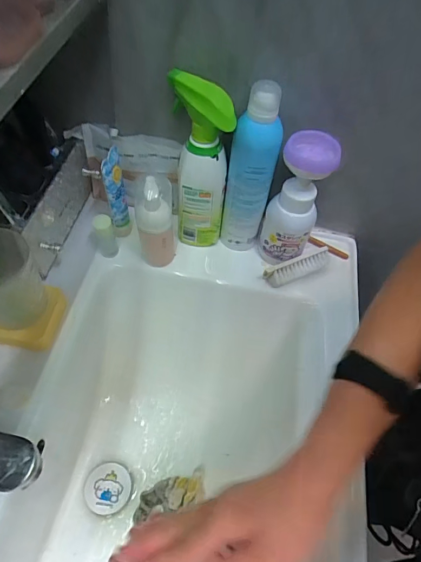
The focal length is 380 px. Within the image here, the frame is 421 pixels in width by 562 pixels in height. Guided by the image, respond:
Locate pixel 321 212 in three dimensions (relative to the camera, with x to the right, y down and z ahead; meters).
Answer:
(0.168, -0.104, 0.581)

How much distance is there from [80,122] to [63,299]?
0.795 feet

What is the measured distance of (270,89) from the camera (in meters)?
0.404

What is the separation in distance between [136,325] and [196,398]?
0.149m

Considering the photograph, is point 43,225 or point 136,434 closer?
point 43,225

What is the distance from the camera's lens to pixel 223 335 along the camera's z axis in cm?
58.8

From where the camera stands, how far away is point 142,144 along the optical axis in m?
0.529

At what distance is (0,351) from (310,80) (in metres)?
0.478

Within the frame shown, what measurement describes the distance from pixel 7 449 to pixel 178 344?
327 millimetres

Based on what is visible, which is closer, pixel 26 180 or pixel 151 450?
pixel 26 180

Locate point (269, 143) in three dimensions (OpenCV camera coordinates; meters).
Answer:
(0.068, -0.157, 0.439)

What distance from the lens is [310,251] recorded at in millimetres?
596

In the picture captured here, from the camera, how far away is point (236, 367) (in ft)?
1.942

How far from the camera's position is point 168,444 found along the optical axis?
577mm

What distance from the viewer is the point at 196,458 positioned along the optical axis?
1.845ft

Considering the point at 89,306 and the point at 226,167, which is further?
the point at 89,306

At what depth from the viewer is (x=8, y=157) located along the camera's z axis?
45.4 cm

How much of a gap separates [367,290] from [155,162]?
419 millimetres

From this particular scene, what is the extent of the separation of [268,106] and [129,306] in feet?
1.122

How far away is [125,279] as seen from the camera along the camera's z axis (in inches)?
22.49

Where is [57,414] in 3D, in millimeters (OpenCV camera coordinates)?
(-227, 198, 568)
